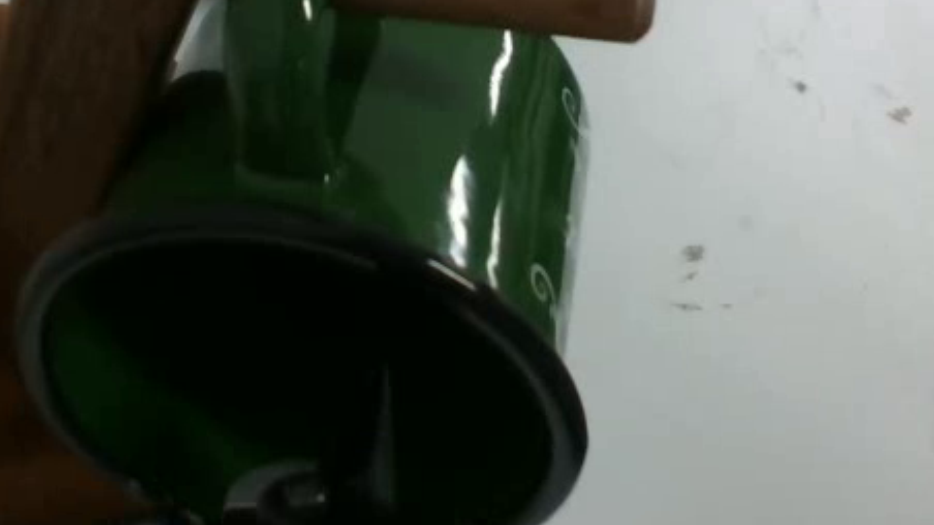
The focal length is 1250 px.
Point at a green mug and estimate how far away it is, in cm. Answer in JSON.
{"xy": [401, 164], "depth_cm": 17.8}
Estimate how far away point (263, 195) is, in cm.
17.1
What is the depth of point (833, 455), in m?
0.373
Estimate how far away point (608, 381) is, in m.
0.347
